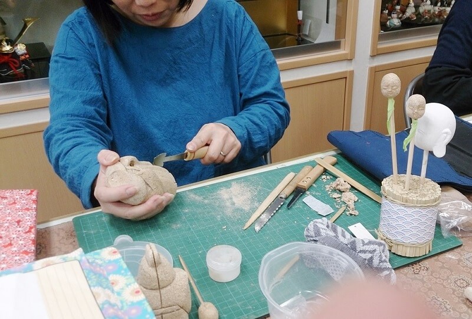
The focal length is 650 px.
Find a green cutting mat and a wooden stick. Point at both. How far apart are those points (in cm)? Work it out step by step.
Green cutting mat: at (226, 225), depth ~ 121.6 cm
Wooden stick: at (393, 148), depth ~ 110.4 cm
Gap across the image ~ 32.2 cm
Depth gap = 121.6 - 110.4 = 11.2 cm
Total distance = sqrt(gap across the image**2 + depth gap**2) = sqrt(32.2**2 + 11.2**2) = 34.1 cm
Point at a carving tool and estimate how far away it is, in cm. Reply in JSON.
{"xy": [348, 180], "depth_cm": 133.5}
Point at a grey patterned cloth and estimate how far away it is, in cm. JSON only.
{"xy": [353, 248], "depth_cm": 106.8}
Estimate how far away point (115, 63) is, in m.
1.42
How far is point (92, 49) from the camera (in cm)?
139.5
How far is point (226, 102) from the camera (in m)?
1.55
